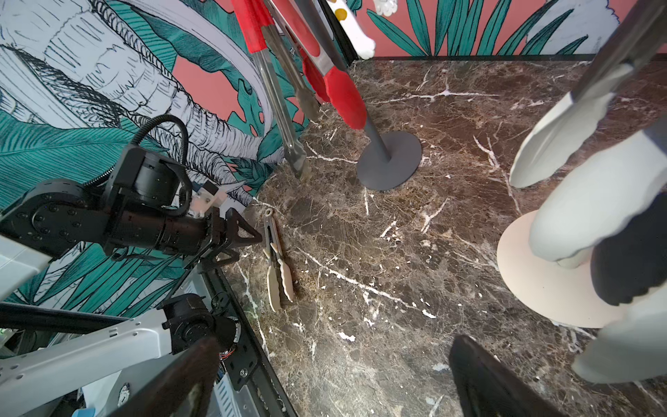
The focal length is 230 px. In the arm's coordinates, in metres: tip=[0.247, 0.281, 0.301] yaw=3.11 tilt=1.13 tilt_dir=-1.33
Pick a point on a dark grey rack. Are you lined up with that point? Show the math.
Dark grey rack: at (389, 159)
Spot straight below the gripper: (438, 374)
Gap right in the picture: about -0.010 m
Gap up in the picture: about 0.353 m
Picture right, in the arm's axes = (cos(yaw), sin(yaw)) = (cos(3.11), sin(3.11)) = (-1.000, 0.032)
Picture up, in the arm's axes = (-sin(yaw), cos(yaw)) = (-0.032, -1.000)
Move = gap right * picture right + gap up * picture up = -0.010 * (-1.000, 0.032) + 0.353 * (-0.032, -1.000) = (-0.001, -0.353) m
Target = tip + move = (0.247, 0.281) + (-0.001, -0.353) = (0.246, -0.072) m
Distance to move = sqrt((-0.001)^2 + (-0.353)^2) = 0.353 m
Lined up (within 0.02 m)? 0.353 >= 0.02, so no
